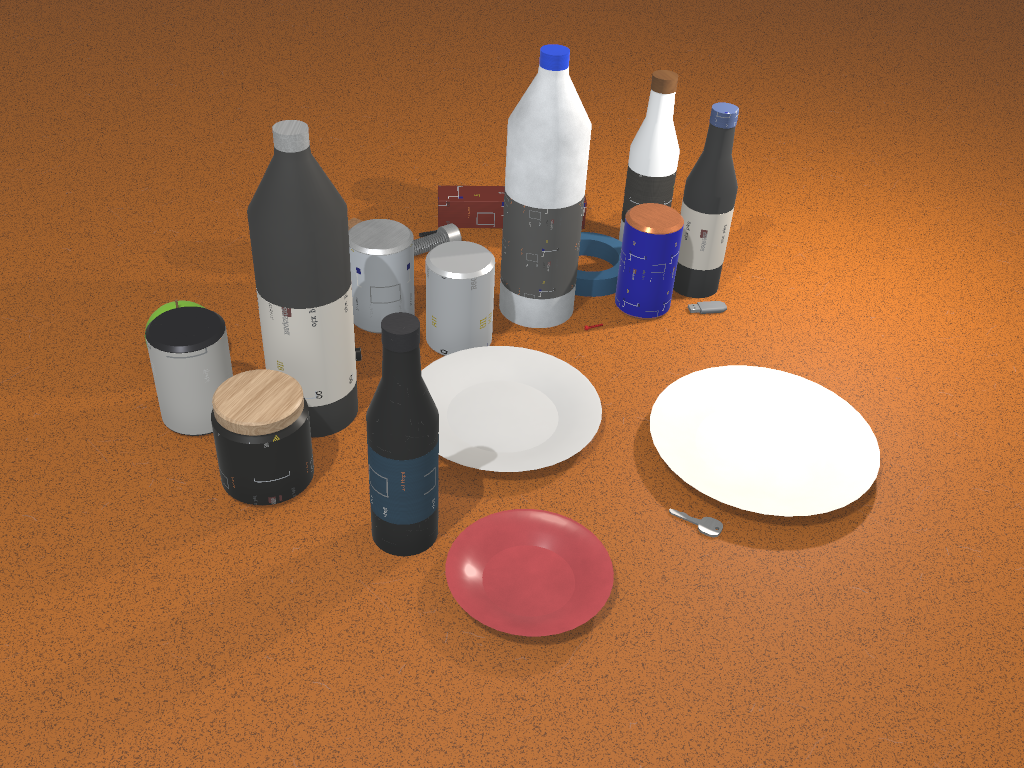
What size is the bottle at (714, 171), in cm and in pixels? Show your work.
True span ~ 23.6 cm
Endpoints: (690, 297), (727, 103)
Apparent span = sqrt((727 - 690)**2 + (297 - 103)**2) = 197 px
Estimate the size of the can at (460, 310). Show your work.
True span ~ 11.8 cm
Endpoints: (460, 241), (460, 350)
Apparent span = 350 - 241 = 109 px
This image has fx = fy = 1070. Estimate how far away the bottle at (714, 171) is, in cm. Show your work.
Depth = focal length * true span / apparent span = 1070 * 23.6 / 197 = 128.2 cm
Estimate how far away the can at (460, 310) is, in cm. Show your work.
Depth = focal length * true span / apparent span = 1070 * 11.8 / 109 = 115.8 cm
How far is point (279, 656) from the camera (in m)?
0.856
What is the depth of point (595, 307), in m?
1.269
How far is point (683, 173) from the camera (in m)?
1.552
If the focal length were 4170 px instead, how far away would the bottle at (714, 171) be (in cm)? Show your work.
Depth = focal length * true span / apparent span = 4170 * 23.6 / 197 = 499.6 cm
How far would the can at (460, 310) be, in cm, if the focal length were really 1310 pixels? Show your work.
Depth = focal length * true span / apparent span = 1310 * 11.8 / 109 = 141.8 cm
